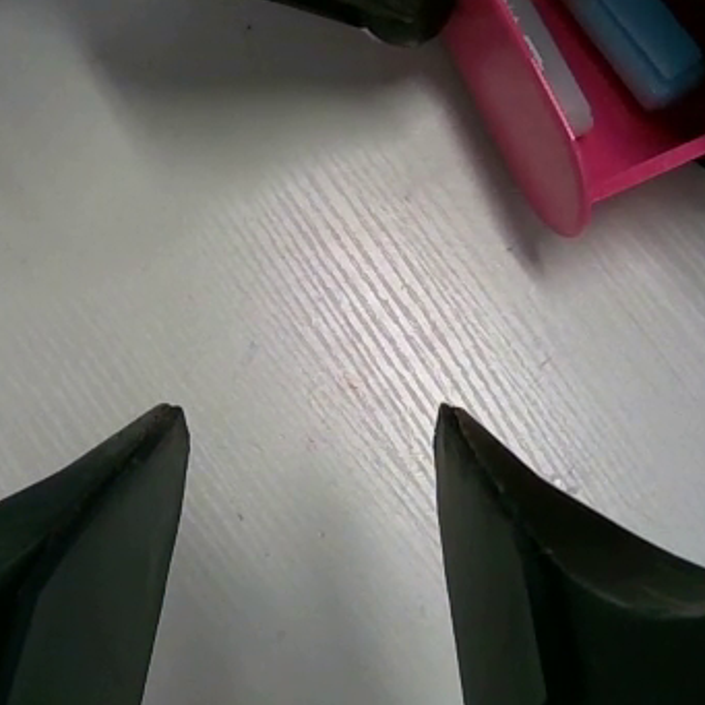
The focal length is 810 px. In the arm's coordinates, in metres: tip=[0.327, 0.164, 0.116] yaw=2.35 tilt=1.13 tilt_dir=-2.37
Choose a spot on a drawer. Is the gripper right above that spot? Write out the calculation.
Drawer: pixel (530, 118)
Where the gripper would land: (316, 471)
Offset right in the image ≈ 0.060 m
Offset up in the image ≈ 0.098 m
Image right, in the arm's axes = (cos(yaw), sin(yaw)) = (cos(2.35), sin(2.35)) = (-0.703, 0.711)
Image up, in the arm's axes = (-sin(yaw), cos(yaw)) = (-0.711, -0.703)
Move = offset right × image right + offset up × image up = 0.060 × (-0.703, 0.711) + 0.098 × (-0.711, -0.703) = (-0.112, -0.026) m
New position = tip + move = (0.327, 0.164) + (-0.112, -0.026) = (0.215, 0.138) m
Length of the move = √((-0.112)² + (-0.026)²) = 0.115 m
Lined up (within 0.02 m)? 0.115 ≥ 0.02, so no
